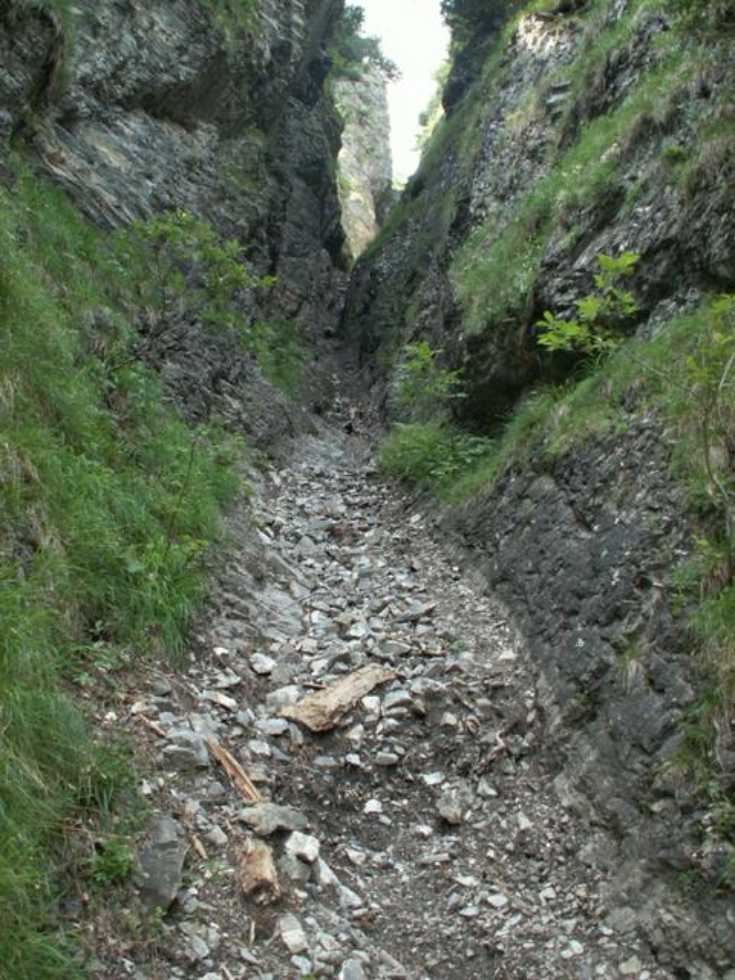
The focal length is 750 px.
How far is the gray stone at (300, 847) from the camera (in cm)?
420.7
